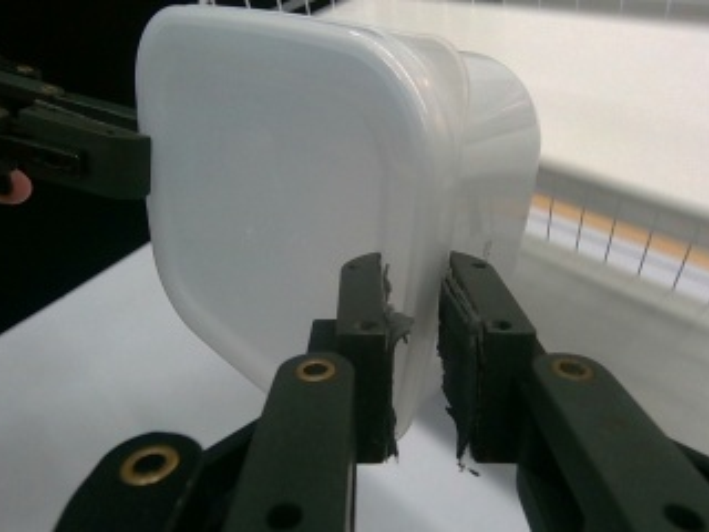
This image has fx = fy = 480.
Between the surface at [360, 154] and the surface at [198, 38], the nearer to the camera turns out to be the surface at [360, 154].
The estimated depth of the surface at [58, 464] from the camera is 37.0 cm.
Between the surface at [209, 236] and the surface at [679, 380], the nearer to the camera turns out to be the surface at [209, 236].
